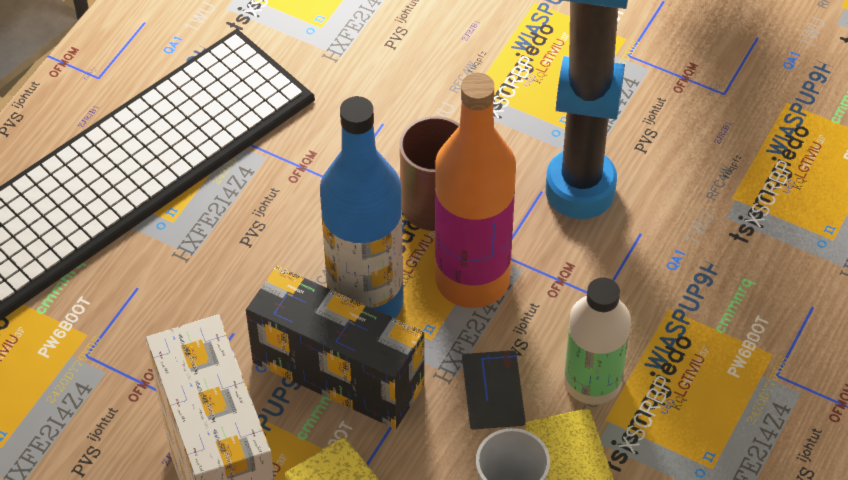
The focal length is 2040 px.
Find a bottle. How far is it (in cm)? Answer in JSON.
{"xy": [597, 344], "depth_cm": 189.3}
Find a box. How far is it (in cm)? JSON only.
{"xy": [207, 405], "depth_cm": 174.6}
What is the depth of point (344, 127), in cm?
181.3
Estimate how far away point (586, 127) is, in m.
2.007
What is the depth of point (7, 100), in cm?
303.4
